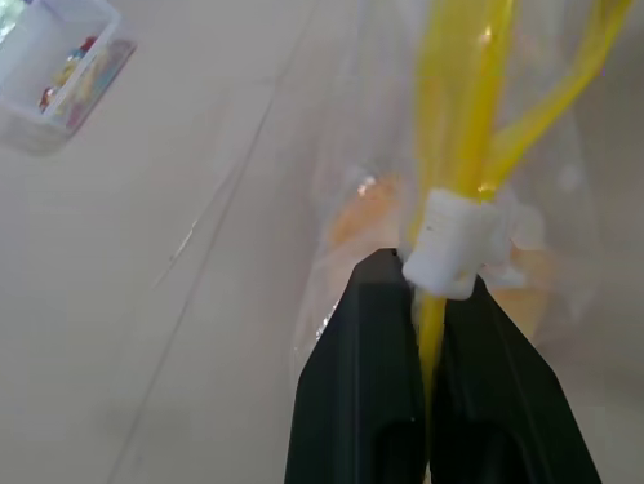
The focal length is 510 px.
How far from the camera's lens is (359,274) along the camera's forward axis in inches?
2.94

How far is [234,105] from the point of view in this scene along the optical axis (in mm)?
286

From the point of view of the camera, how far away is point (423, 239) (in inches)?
2.69

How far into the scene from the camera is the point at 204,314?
0.744ft

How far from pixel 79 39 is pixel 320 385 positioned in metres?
0.443

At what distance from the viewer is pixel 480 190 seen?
6.8 centimetres

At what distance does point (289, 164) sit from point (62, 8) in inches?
11.44

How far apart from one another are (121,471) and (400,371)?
0.629 feet

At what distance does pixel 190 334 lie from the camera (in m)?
0.226

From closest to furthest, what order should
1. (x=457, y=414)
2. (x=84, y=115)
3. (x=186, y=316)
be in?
1. (x=457, y=414)
2. (x=186, y=316)
3. (x=84, y=115)

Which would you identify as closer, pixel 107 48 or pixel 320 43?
pixel 320 43

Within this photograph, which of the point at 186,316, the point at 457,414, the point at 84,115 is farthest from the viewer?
the point at 84,115

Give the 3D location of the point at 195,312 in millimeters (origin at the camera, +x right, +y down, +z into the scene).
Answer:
(-56, 31, 230)

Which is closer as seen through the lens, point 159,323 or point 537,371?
point 537,371

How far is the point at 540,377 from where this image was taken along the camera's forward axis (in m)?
0.063

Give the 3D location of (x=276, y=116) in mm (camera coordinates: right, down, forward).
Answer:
(-23, -64, 261)

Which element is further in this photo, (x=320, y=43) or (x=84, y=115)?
(x=84, y=115)

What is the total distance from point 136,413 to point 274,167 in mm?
123

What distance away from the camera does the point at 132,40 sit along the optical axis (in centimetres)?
39.4

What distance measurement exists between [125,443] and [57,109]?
0.827 feet

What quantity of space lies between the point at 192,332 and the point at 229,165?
87 mm

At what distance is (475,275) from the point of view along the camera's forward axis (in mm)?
69

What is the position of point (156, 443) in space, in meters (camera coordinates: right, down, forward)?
(-0.066, 0.080, 0.210)
